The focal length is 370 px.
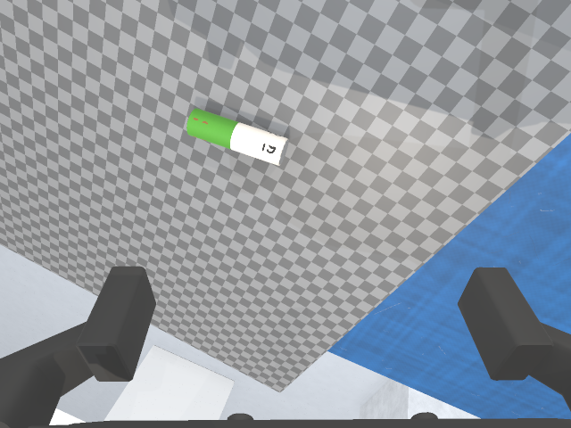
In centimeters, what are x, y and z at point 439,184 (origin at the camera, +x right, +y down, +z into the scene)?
(7.4, -1.4, 18.1)

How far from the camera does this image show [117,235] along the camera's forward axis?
0.280m

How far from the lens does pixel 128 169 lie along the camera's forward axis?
0.774 ft

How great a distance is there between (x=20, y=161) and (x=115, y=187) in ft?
0.248

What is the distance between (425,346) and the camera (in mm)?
254

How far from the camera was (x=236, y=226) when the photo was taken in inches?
9.37

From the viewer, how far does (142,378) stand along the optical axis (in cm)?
222.6

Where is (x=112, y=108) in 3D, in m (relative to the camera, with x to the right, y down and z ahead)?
(-0.097, -0.060, 0.211)

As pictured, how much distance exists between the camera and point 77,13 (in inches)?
7.21

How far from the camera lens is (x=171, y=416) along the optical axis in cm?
212.1

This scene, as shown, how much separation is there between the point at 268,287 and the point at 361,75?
0.159m

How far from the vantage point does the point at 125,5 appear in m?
0.174

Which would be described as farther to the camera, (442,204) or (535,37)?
(442,204)

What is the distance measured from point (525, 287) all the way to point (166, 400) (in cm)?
237.9

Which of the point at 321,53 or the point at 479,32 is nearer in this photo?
the point at 479,32

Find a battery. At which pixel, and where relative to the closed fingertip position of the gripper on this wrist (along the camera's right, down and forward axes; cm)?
(237, 136), offset (-3.1, -6.1, 6.1)

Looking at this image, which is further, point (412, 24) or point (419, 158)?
point (419, 158)

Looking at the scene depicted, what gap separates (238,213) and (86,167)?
0.108 m
